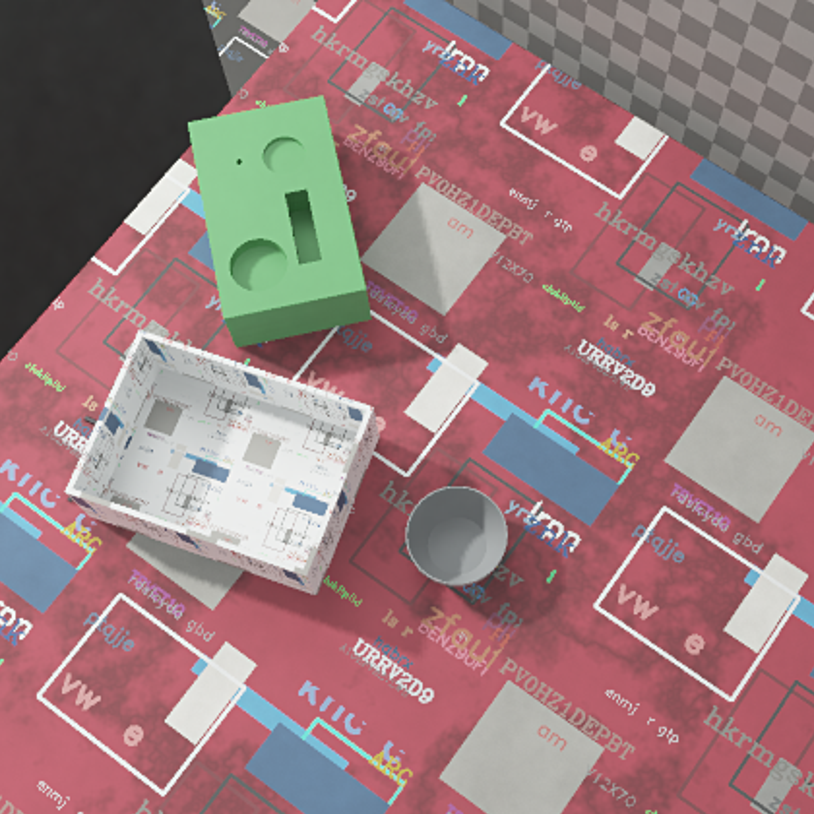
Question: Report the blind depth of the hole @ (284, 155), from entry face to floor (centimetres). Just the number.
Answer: 0.6

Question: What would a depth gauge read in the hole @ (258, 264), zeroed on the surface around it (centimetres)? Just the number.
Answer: 1.3

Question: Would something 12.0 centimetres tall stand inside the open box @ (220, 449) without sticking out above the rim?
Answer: No

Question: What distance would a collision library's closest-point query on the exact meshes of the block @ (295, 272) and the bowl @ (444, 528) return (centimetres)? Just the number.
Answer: 17.5

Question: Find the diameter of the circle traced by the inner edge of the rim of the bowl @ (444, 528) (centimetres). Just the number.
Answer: 7.8

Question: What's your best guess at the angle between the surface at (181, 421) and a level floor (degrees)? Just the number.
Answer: 0

